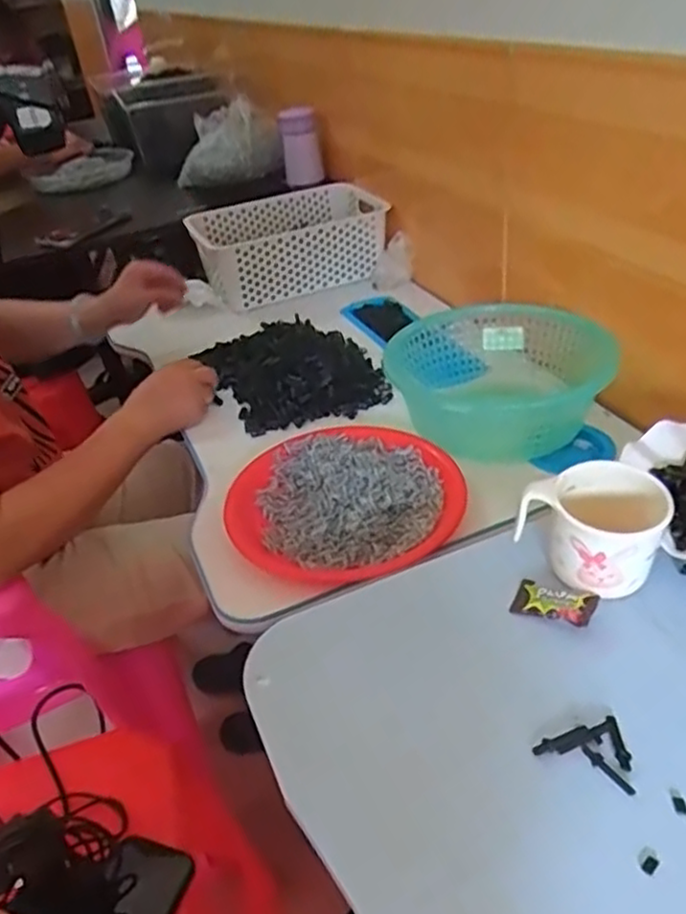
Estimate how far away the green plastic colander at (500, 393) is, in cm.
78.2
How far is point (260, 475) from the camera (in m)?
0.680
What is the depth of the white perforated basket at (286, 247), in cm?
117.1
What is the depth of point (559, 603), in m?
0.479
